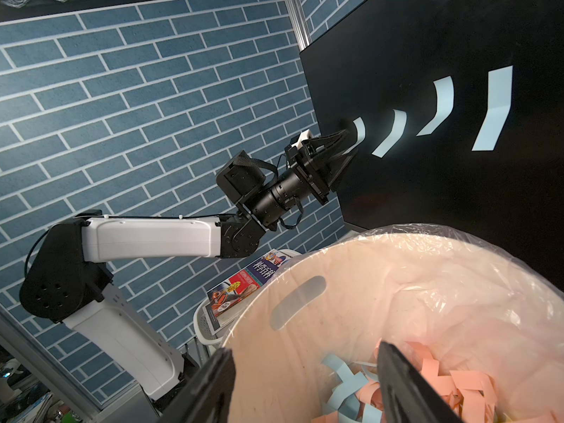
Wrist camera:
Input: Find out if pixel (299, 169) is farther than 200 millimetres from the camera
A. No
B. Yes
Output: B
Input: how about pixel (319, 184), is it farther than 900 millimetres from the camera
A. Yes
B. No
Output: B
Input: At what distance from the camera does pixel (539, 95) appear?
A. 200 millimetres
B. 300 millimetres
Output: A
Input: Tell me how far into the scene pixel (528, 28) sits, measured from the camera.
A. 191 millimetres
B. 354 millimetres
Output: A
